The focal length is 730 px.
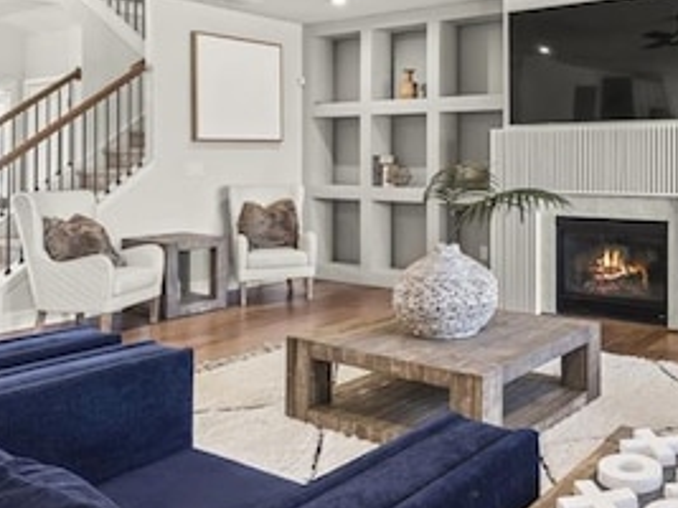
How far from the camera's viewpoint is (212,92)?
683 cm

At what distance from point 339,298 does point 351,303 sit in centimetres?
29

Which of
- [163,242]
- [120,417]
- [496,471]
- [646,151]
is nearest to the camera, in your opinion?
[496,471]

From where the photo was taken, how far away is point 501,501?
4.29 ft

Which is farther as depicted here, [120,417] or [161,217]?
[161,217]

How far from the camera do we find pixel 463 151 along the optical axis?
22.7 feet

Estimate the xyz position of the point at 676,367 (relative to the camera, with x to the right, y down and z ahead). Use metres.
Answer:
(1.96, 0.66, 4.04)

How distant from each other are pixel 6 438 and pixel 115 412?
0.89 feet

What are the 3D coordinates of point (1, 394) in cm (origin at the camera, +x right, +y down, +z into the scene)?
(-73, 30, 189)

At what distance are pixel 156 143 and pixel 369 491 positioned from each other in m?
5.72

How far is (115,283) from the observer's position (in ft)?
17.8

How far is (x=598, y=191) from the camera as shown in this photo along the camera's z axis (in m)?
5.21

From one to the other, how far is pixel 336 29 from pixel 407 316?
4799mm

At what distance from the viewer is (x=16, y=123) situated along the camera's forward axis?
8.36 metres

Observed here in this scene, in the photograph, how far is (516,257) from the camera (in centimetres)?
576

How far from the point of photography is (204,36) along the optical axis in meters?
6.72

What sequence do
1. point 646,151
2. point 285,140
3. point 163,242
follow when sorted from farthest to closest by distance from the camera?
point 285,140
point 163,242
point 646,151

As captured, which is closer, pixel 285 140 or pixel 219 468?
pixel 219 468

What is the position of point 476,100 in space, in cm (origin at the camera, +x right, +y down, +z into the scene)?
(123, -137, 629)

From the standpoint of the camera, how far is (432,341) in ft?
10.6

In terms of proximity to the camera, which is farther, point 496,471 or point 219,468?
point 219,468

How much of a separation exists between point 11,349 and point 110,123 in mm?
5572

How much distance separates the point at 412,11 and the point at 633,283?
3.21 meters
